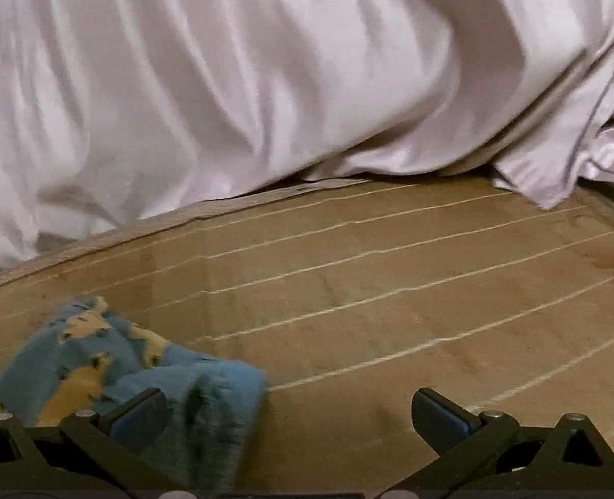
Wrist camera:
1. What depth does the camera see the spot at (165, 234) at?
a) 31 cm b) 44 cm
b
2. What depth does the camera see the spot at (496, 217) at?
a) 19 cm b) 38 cm c) 27 cm
b
3. What depth does the camera see the spot at (182, 109) at?
a) 43 cm b) 22 cm c) 82 cm d) 12 cm
a
4. What depth does the camera see the spot at (464, 396) at?
a) 41 cm b) 183 cm c) 87 cm d) 20 cm
d
5. What depth does the camera see the spot at (440, 185) at?
a) 29 cm b) 45 cm
b
